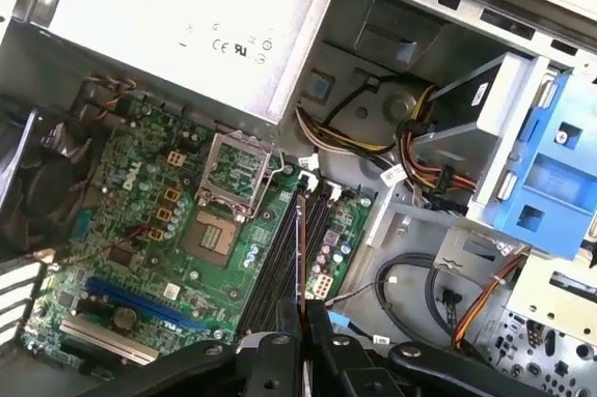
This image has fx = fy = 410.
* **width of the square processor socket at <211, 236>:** 4 centimeters
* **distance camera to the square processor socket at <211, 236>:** 35 centimeters
